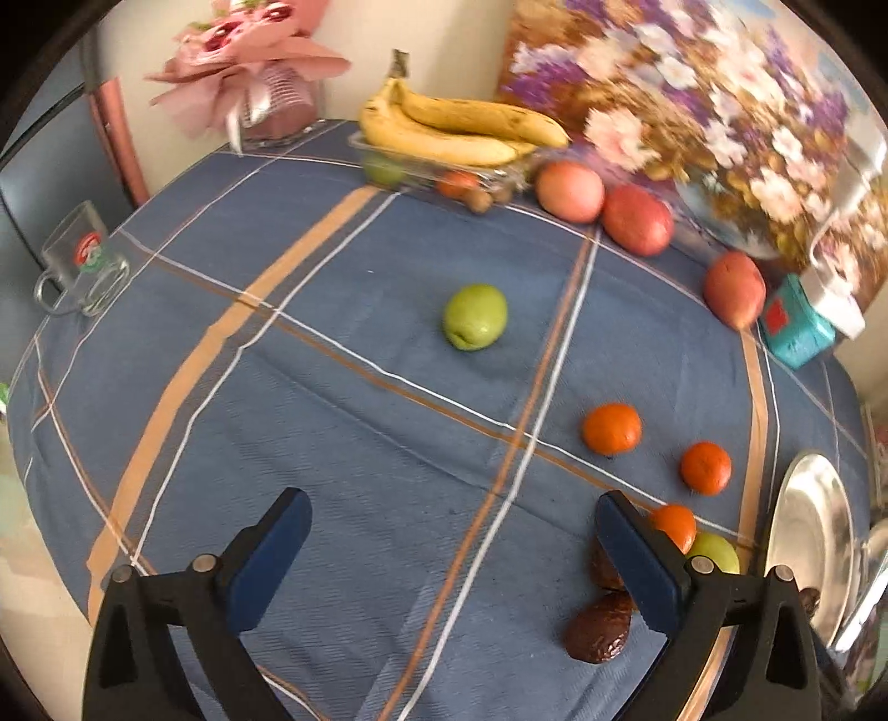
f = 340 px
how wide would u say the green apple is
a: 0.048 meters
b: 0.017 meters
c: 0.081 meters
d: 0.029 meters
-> a
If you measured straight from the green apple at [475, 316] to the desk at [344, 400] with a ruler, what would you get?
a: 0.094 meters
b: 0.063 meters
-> a
